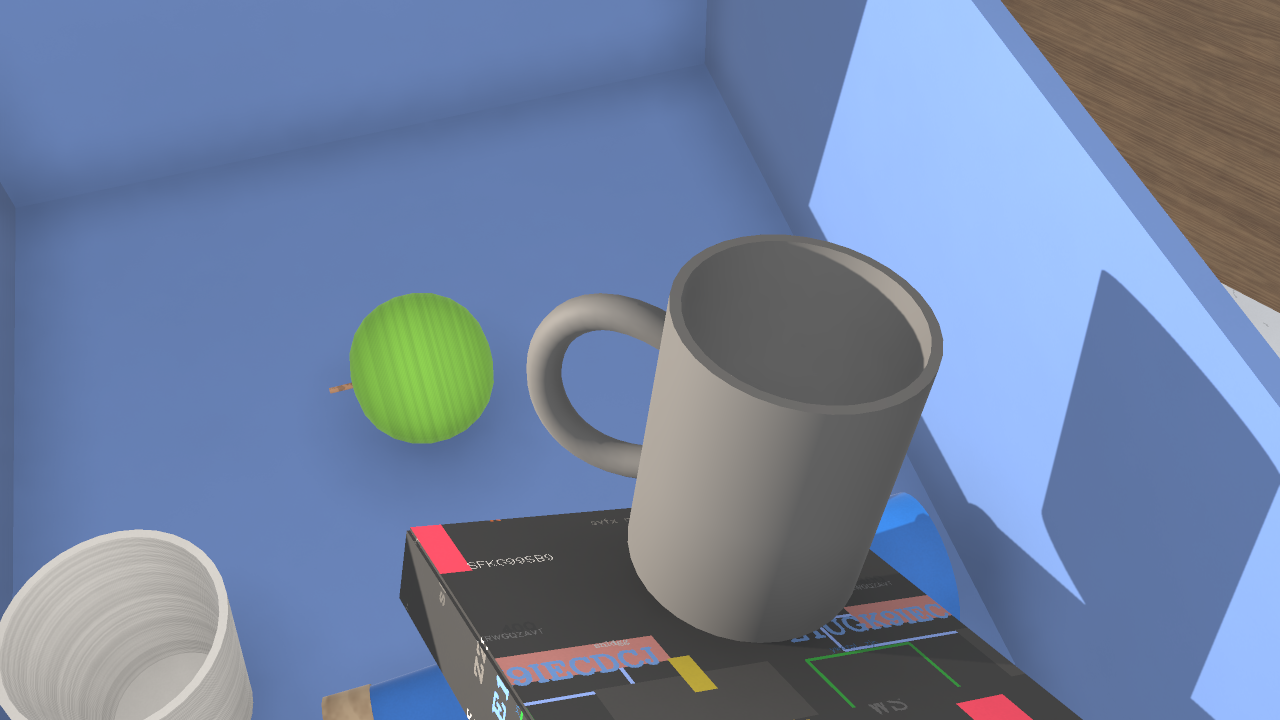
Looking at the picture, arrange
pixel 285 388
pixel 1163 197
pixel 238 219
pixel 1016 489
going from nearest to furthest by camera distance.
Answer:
pixel 1016 489 < pixel 285 388 < pixel 238 219 < pixel 1163 197

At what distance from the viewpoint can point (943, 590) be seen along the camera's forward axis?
1.468ft

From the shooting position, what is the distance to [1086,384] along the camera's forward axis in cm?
38.0

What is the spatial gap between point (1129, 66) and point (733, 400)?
1814 mm

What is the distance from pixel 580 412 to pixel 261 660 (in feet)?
0.565

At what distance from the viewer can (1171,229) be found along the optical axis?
33.0 centimetres

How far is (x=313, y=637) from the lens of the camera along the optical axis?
1.625 ft

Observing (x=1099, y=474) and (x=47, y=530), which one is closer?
(x=1099, y=474)

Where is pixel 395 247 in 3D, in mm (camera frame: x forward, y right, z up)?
(623, -125, 57)

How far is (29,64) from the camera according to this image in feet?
1.911

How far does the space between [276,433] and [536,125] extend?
0.755 feet

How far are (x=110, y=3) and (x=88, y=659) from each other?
0.996 feet

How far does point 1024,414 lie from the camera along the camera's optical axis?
42.5cm

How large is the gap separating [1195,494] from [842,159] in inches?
9.49

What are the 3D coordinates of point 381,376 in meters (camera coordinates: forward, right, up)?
(0.505, -0.107, -0.007)

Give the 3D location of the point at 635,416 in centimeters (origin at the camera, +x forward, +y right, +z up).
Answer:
(55.8, -0.2, -2.6)

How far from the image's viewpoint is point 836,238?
56.5 cm

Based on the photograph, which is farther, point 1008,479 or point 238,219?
point 238,219

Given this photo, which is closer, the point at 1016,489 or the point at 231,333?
the point at 1016,489

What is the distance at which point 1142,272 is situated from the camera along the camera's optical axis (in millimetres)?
336

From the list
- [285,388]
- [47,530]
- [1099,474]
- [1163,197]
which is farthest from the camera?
[1163,197]

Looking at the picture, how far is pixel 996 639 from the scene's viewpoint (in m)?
0.491

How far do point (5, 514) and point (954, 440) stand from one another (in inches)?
15.74
